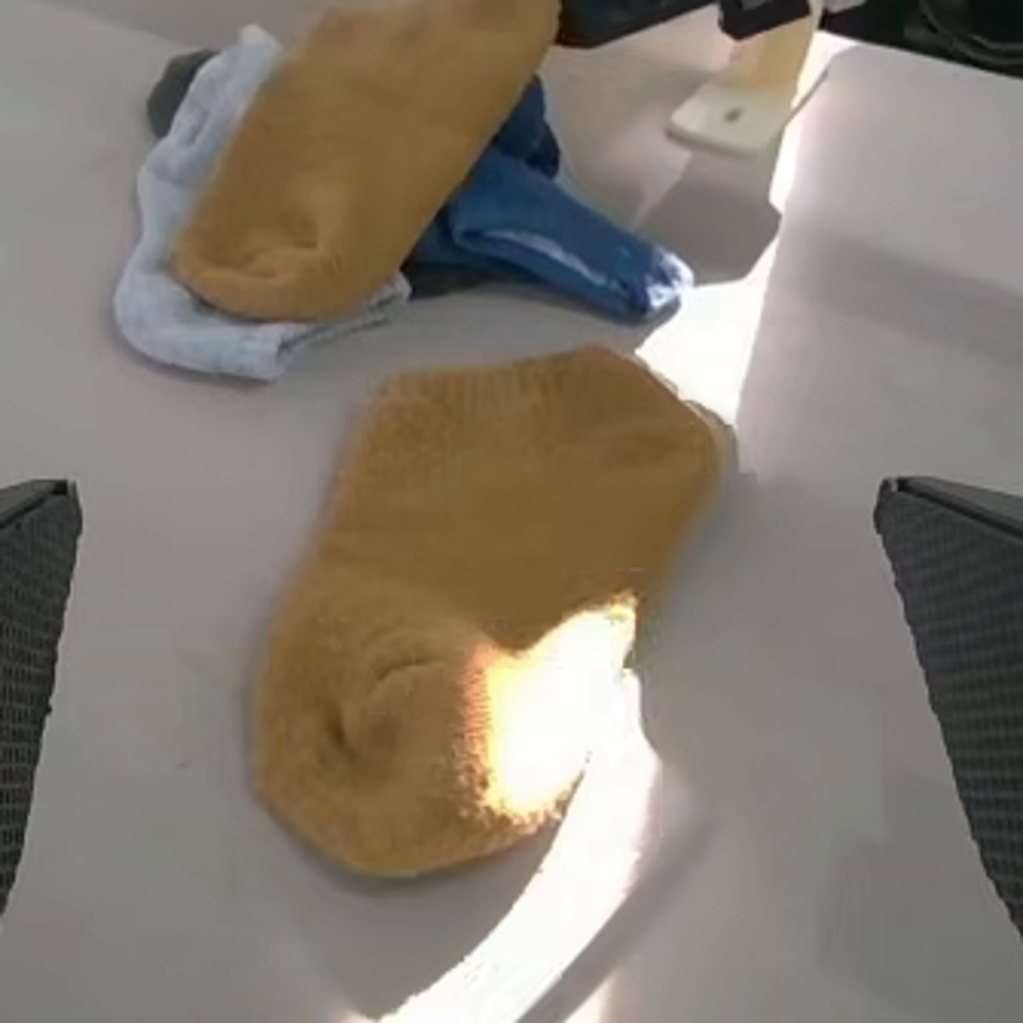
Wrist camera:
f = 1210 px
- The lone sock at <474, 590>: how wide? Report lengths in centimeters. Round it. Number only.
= 8
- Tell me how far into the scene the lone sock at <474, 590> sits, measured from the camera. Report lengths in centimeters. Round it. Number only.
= 28
